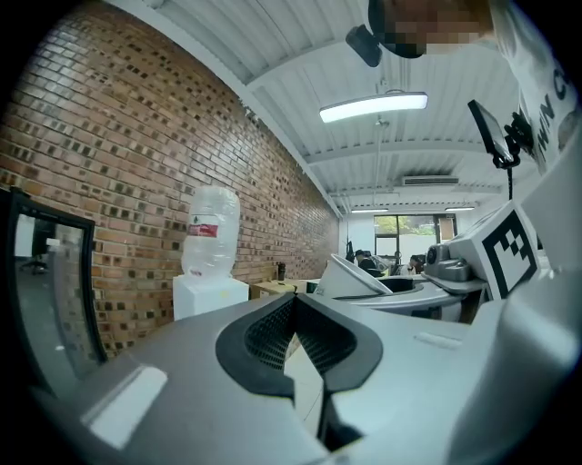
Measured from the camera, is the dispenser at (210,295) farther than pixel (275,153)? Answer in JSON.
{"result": false}

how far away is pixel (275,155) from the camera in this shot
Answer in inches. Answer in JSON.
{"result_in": 60.6}

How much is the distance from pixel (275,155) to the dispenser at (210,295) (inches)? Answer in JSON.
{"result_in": 62.5}

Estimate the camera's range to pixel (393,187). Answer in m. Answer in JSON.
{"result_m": 2.642}

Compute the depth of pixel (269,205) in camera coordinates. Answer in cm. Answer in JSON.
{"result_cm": 147.0}

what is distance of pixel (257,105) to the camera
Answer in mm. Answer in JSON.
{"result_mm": 1205}

